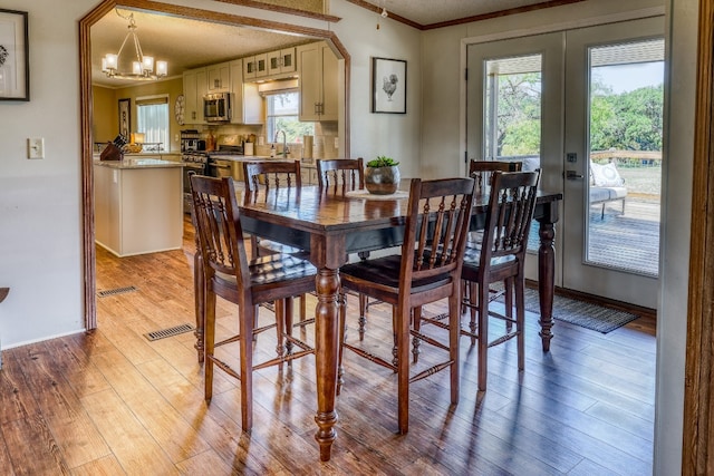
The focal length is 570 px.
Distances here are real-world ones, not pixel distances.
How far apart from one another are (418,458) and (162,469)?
921mm

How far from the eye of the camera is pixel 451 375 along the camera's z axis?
2480 mm

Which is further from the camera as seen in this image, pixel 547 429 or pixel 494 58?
pixel 494 58

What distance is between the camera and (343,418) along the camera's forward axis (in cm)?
241

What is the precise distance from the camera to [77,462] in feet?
6.77

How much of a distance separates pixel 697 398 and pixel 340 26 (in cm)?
397

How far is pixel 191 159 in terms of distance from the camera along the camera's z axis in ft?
27.5

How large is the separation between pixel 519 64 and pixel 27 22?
11.0ft

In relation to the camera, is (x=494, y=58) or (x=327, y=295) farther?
(x=494, y=58)

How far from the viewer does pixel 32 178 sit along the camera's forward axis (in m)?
3.15

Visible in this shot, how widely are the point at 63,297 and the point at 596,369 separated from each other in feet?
9.85

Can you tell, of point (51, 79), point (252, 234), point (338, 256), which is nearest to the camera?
point (338, 256)

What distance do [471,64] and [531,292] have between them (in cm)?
197

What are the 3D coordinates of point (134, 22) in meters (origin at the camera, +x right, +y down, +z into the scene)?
(-2.31, -2.24, 5.90)

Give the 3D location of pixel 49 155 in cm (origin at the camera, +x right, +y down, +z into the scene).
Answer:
(-172, -46, 318)

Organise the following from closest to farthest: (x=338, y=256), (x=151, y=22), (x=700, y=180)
(x=700, y=180)
(x=338, y=256)
(x=151, y=22)

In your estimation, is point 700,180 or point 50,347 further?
point 50,347

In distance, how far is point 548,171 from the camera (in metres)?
4.34

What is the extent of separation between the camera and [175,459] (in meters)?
2.08

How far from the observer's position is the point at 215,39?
21.8ft

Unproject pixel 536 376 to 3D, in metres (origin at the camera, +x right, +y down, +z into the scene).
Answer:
(0.89, 0.69, 2.83)

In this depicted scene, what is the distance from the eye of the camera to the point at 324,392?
2139mm

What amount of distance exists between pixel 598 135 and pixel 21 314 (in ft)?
12.7
